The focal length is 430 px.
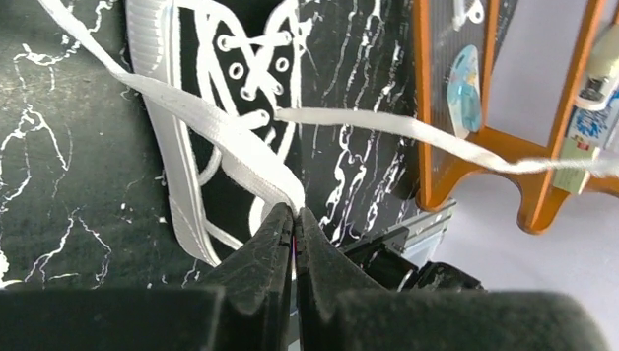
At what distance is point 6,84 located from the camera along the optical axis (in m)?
0.189

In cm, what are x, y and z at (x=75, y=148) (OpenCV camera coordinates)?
(-12.7, -1.5, 22.7)

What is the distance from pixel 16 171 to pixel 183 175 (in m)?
0.085

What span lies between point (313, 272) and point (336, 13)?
0.993 ft

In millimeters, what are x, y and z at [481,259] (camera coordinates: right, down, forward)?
(319, 156, 802)

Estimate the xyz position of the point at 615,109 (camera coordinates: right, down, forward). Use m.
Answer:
(0.311, -0.067, 0.434)

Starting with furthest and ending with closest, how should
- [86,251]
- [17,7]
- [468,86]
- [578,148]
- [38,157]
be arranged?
[468,86] → [578,148] → [86,251] → [38,157] → [17,7]

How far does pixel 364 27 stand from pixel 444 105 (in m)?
0.213

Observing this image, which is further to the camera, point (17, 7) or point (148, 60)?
point (148, 60)

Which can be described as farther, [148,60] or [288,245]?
[148,60]

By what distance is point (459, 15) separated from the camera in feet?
1.542

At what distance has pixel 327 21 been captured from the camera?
0.341 metres

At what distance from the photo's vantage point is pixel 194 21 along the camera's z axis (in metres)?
0.205

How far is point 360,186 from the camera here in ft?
1.651

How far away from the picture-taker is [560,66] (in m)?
0.658

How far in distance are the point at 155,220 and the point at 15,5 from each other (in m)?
0.154

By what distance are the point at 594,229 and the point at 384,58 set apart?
0.490 m

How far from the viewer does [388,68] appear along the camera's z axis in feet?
1.460

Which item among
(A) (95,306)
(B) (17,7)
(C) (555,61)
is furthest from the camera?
(C) (555,61)

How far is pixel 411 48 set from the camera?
464 millimetres

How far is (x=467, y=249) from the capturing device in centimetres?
81.7

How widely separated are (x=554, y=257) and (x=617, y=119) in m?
0.359

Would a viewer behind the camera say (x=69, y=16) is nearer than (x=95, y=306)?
No
